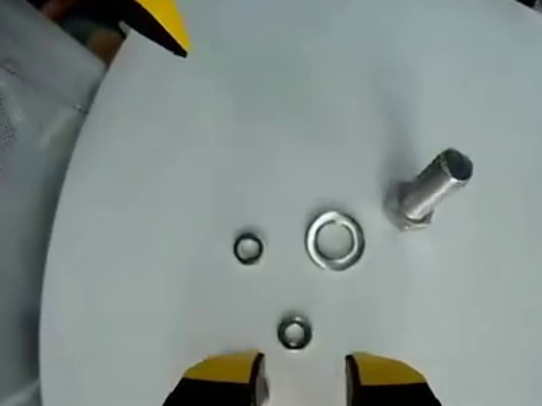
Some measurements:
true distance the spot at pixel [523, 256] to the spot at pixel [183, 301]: 23.4 centimeters.
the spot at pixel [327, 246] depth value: 17.3 centimeters.
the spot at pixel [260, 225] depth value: 18.0 centimeters.
